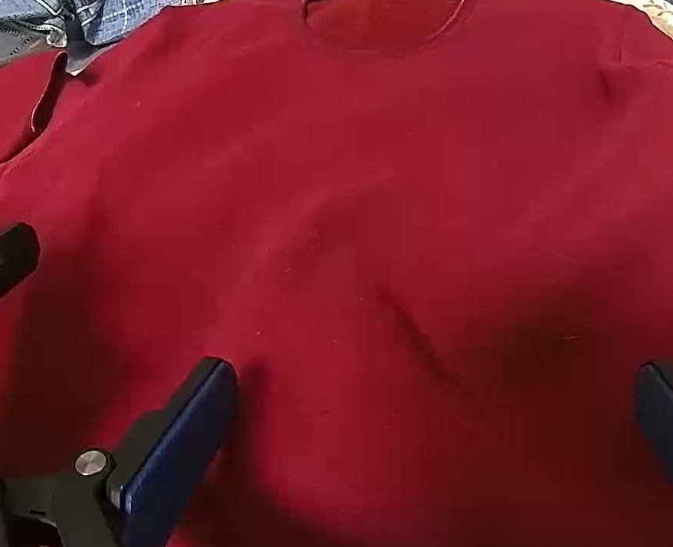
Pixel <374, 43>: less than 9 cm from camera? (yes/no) No
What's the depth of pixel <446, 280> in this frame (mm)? It's about 127 mm away.
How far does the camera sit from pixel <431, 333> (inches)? Its depth is about 4.7 in.
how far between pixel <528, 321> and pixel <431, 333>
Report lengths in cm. I'd say 2.6 cm.
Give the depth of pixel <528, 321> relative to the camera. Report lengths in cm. Roughly 11.4 cm.
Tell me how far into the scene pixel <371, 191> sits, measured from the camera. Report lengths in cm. Approximately 15.3 cm.
